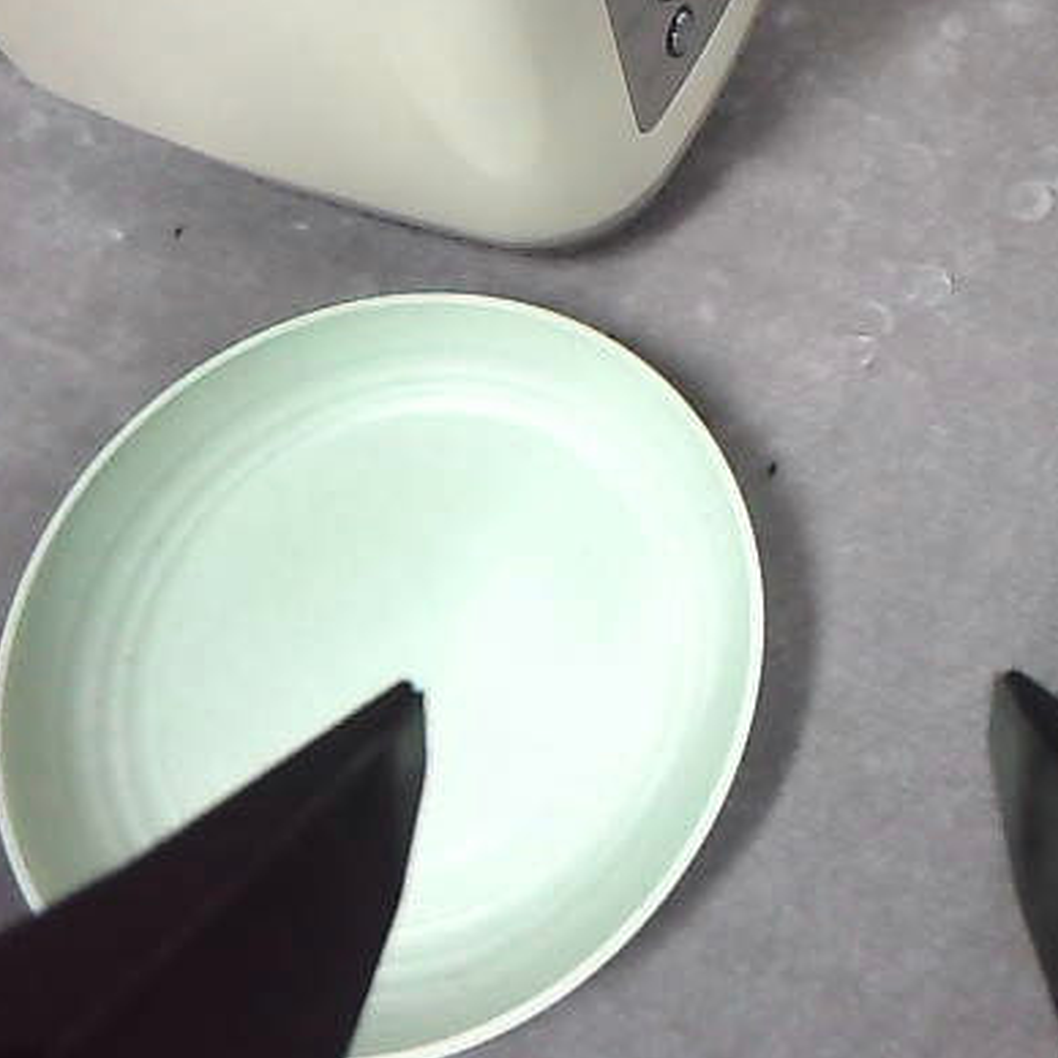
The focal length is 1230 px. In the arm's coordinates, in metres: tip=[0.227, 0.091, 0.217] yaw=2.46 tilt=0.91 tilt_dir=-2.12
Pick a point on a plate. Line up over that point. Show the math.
Plate: at (451, 494)
Where the gripper would land: (838, 966)
Offset right in the image ~ -0.106 m
Offset up in the image ~ 0.124 m
Image right, in the arm's axes = (cos(yaw), sin(yaw)) = (cos(2.46), sin(2.46)) = (-0.777, 0.630)
Image up, in the arm's axes = (-sin(yaw), cos(yaw)) = (-0.630, -0.777)
Move = offset right * image right + offset up * image up = -0.106 * (-0.777, 0.630) + 0.124 * (-0.630, -0.777) = (0.004, -0.163) m
Goal = tip + move = (0.227, 0.091) + (0.004, -0.163) = (0.231, -0.072) m
Length of the move = sqrt(0.004**2 + (-0.163)**2) = 0.163 m
Already lined up (within 0.02 m)? 0.163 >= 0.02, so no
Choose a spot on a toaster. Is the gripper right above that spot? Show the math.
Toaster: at (451, 1)
Where the gripper would land: (838, 966)
Offset right in the image ~ -0.072 m
Offset up in the image ~ 0.187 m
Image right, in the arm's axes = (cos(yaw), sin(yaw)) = (cos(2.46), sin(2.46)) = (-0.777, 0.630)
Image up, in the arm's axes = (-sin(yaw), cos(yaw)) = (-0.630, -0.777)
Move = offset right * image right + offset up * image up = -0.072 * (-0.777, 0.630) + 0.187 * (-0.630, -0.777) = (-0.062, -0.191) m
Goal = tip + move = (0.227, 0.091) + (-0.062, -0.191) = (0.165, -0.100) m
Length of the move = sqrt((-0.062)**2 + (-0.191)**2) = 0.201 m
Lined up (within 0.02 m)? 0.201 >= 0.02, so no
